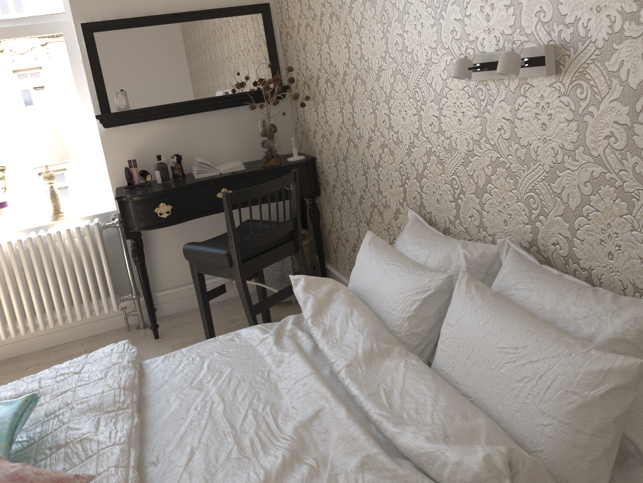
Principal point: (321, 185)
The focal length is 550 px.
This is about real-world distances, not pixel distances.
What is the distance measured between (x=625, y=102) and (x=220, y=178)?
2.19 meters

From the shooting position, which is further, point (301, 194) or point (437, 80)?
point (301, 194)

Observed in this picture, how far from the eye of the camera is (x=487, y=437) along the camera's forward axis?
1.03 metres

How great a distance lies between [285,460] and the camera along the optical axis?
1.18m

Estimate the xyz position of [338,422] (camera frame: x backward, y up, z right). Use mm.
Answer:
(-1235, -528, 38)

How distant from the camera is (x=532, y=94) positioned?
139 centimetres

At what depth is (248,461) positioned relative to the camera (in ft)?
3.99

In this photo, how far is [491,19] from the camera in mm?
1479

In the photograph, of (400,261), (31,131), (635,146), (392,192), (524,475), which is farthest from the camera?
(31,131)

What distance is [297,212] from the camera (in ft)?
8.78

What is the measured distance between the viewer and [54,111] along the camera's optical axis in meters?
3.03

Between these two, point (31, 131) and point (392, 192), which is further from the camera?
point (31, 131)

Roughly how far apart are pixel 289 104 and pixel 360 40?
1211 millimetres

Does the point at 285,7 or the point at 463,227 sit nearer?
the point at 463,227

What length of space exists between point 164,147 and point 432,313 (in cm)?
217

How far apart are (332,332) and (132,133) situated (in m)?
2.03

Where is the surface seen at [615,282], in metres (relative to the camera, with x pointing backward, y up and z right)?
(-1.26, -0.22, 0.67)

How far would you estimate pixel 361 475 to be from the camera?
1105mm

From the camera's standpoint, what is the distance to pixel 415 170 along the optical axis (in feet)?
6.77

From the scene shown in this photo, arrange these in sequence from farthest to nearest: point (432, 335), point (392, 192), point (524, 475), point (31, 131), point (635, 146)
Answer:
point (31, 131) → point (392, 192) → point (432, 335) → point (635, 146) → point (524, 475)

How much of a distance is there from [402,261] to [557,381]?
716 millimetres

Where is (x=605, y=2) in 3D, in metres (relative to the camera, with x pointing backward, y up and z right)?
(-1.13, 0.37, 0.58)

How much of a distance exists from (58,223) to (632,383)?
294 cm
